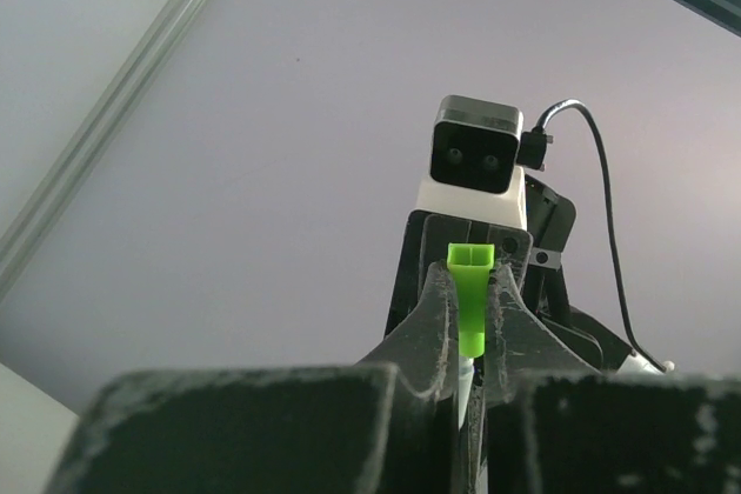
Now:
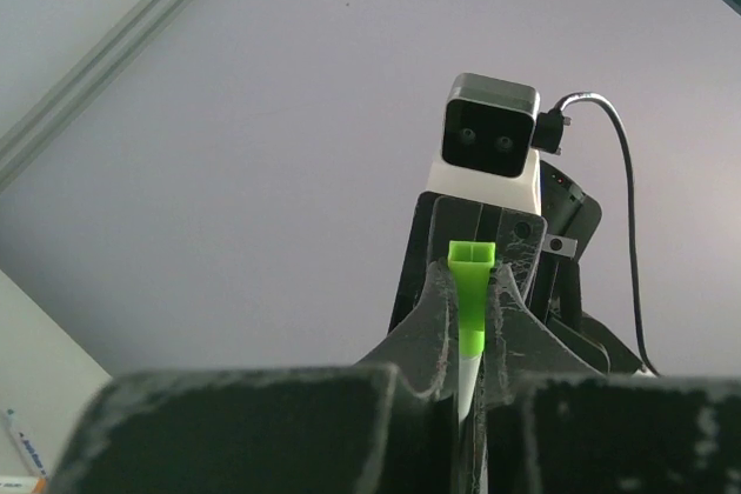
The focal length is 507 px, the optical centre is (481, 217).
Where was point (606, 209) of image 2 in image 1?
[579, 206]
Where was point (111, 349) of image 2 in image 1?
hidden
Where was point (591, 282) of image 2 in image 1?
[576, 277]
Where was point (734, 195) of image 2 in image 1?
[698, 168]
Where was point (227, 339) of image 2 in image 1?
hidden
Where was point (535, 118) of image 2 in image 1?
moved
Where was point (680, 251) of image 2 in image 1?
[656, 231]
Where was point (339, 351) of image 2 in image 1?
hidden
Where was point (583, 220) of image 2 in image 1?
moved
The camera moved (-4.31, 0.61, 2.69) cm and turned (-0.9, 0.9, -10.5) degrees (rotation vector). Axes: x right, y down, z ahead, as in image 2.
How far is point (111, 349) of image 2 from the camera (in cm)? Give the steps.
Same point in image 1: hidden, so can't triangulate
Estimated depth: about 68.8 cm
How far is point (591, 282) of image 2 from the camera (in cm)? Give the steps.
Same point in image 1: (576, 277)
Lens distortion: small
Corrected for the turn = (576, 277) rotated by (0.9, -0.9, 10.5) degrees = (556, 284)
Disparity in x = 556 - 591 = -35 px
Pixels from centre = 556 - 481 = 75 px
Depth = (focal length * move right - pixels from centre * move ahead) / disparity = (507 * (-4.31) - 75 * 2.69) / (-35) = (-2185.17 - 201.75) / (-35) = -2386.92 / (-35) = 68.2 cm
